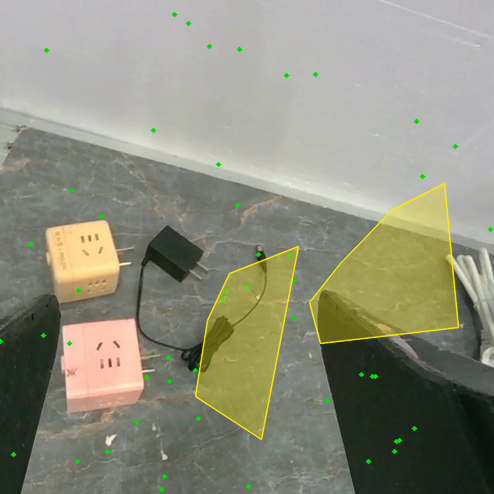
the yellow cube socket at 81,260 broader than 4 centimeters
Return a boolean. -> true
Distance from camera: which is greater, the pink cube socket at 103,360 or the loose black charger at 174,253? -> loose black charger
